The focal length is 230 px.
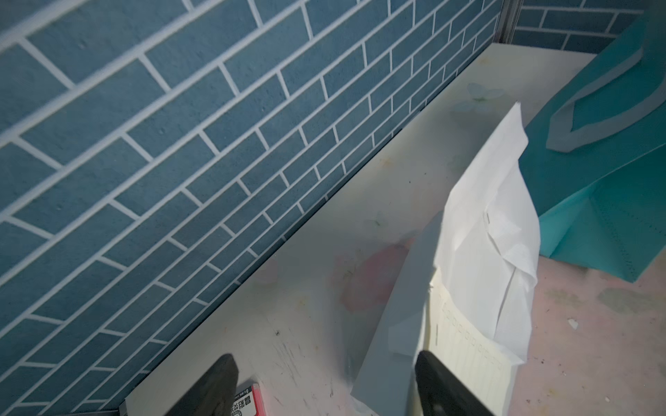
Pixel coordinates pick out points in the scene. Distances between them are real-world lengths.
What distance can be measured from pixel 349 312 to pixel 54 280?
0.379m

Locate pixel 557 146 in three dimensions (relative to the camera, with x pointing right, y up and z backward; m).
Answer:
(0.292, 0.092, -0.293)

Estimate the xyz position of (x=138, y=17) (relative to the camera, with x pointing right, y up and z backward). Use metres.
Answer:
(-0.165, 0.171, -0.207)

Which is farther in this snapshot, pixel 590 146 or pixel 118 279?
pixel 118 279

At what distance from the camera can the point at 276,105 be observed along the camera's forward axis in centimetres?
33.6

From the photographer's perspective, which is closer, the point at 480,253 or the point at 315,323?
the point at 480,253

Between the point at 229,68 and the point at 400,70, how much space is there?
1.168 ft

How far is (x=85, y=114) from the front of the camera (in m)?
0.217

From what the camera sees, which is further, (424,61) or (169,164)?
(424,61)

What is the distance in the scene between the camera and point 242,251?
0.438 metres

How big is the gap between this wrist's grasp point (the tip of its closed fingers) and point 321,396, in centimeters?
29.6

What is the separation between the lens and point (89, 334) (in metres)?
0.331

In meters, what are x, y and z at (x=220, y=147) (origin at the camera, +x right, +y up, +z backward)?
(-0.143, 0.096, -0.317)

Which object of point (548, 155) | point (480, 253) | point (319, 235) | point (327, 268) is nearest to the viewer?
point (480, 253)

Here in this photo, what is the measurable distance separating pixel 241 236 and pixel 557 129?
49.5 centimetres

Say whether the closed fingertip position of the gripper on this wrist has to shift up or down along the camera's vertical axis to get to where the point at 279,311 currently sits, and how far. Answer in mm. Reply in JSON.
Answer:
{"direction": "down", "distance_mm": 95}

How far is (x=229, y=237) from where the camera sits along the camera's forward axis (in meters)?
0.404

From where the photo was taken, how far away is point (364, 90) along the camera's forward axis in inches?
17.12

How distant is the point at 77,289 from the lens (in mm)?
291

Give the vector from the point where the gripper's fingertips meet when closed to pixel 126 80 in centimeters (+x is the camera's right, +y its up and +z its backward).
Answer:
(-19.1, 17.9, -12.8)

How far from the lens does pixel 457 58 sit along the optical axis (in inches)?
22.94

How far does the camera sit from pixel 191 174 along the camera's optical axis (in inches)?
12.21

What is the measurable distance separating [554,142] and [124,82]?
49.7cm

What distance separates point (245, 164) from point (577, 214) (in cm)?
45.1

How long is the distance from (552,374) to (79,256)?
1.892 feet

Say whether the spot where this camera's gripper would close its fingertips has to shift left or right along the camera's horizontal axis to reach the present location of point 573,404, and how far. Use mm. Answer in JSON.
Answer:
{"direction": "right", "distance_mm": 279}

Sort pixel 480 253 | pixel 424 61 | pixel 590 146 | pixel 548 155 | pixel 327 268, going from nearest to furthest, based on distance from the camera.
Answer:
pixel 480 253 < pixel 590 146 < pixel 548 155 < pixel 327 268 < pixel 424 61
